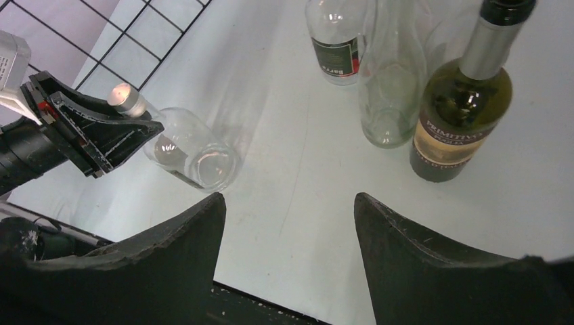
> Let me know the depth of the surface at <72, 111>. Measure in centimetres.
about 28.1 cm
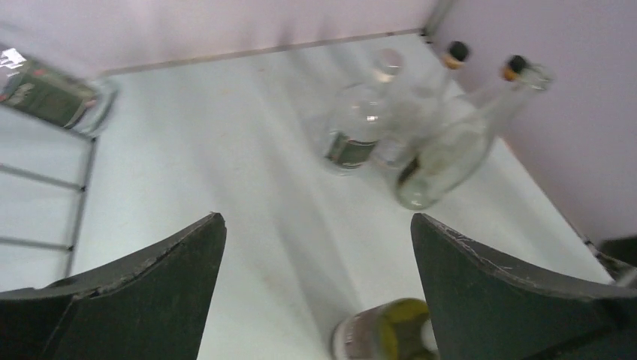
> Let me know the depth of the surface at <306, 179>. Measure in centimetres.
about 55.9 cm
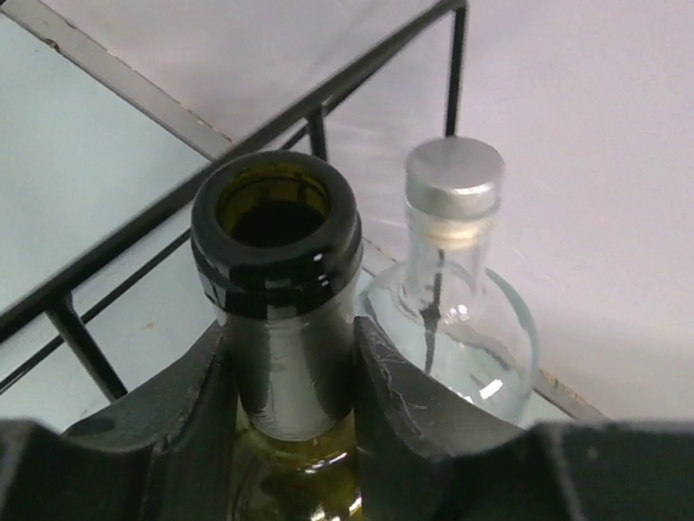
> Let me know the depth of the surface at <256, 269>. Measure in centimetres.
about 8.3 cm
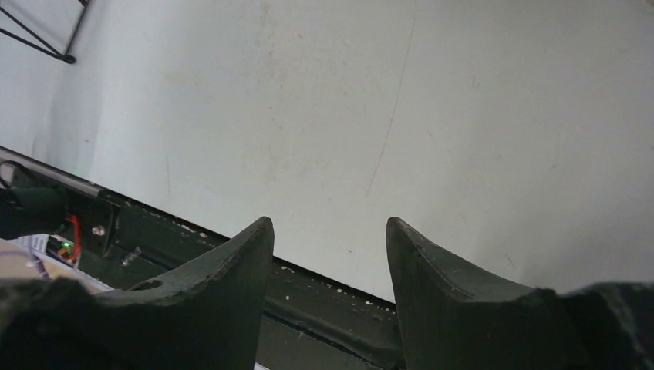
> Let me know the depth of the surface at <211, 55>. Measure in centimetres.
about 39.5 cm
